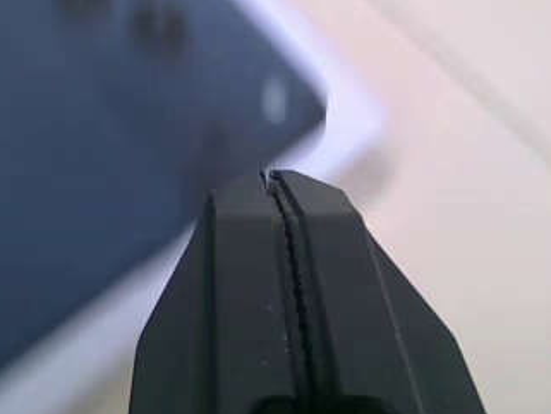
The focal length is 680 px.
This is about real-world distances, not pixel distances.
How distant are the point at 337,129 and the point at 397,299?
0.404 ft

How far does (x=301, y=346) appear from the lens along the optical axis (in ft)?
0.212

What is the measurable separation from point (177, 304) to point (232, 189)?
20 millimetres

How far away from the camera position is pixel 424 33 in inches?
9.04

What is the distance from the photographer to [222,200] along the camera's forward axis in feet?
0.263

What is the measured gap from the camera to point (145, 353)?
6.6cm

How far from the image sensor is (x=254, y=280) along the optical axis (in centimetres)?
6.9

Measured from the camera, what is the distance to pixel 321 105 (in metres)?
0.189

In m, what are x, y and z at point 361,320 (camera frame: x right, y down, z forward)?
(0.008, 0.011, 0.067)

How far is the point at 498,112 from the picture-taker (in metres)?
0.225

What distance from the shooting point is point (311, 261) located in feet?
0.235

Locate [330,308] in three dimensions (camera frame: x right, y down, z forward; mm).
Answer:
(5, 10, 67)

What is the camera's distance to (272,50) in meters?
0.190

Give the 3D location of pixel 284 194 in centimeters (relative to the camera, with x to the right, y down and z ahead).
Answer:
(0.1, -0.2, 8.5)
